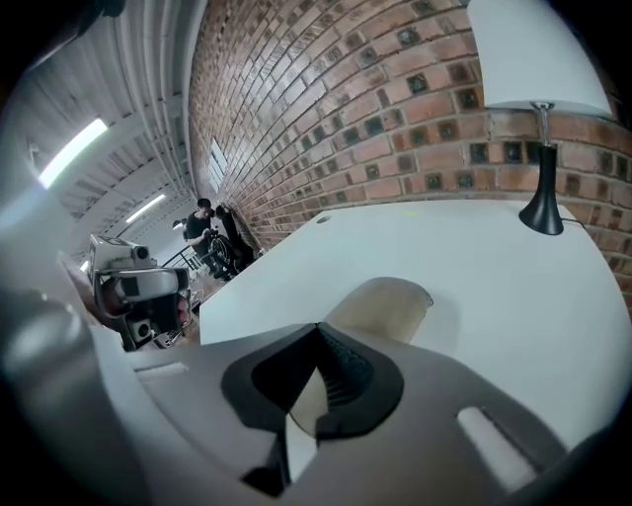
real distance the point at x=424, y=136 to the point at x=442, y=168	3.4 inches
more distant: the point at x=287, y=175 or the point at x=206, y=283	the point at x=206, y=283
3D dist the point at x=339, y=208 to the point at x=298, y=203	10.3 inches
